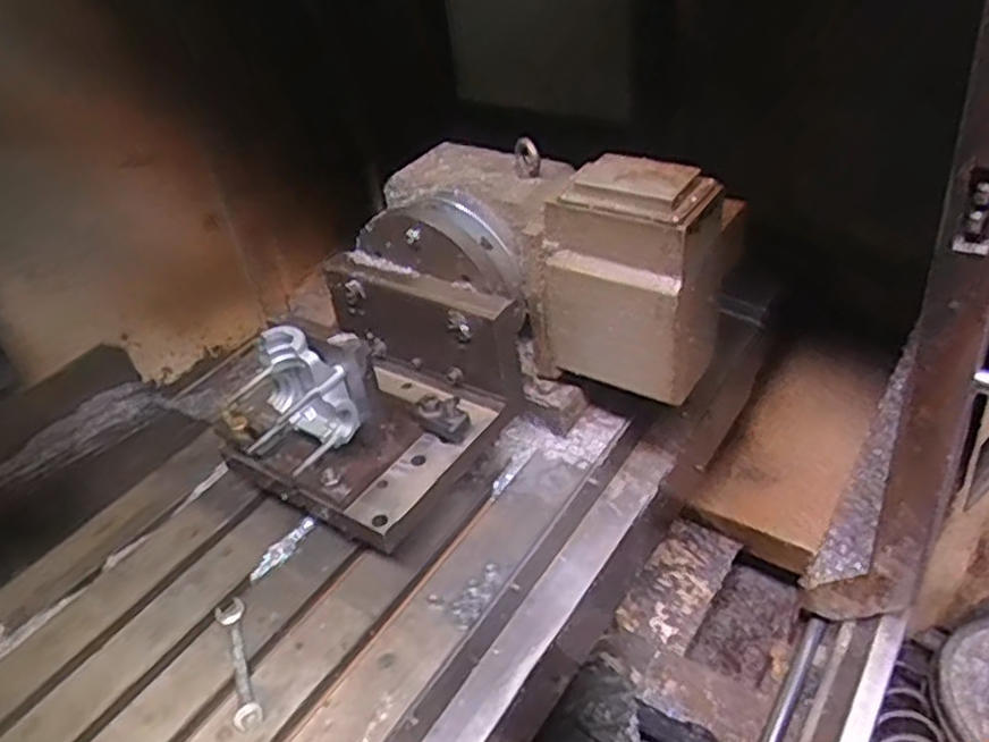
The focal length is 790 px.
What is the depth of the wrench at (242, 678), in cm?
95.2
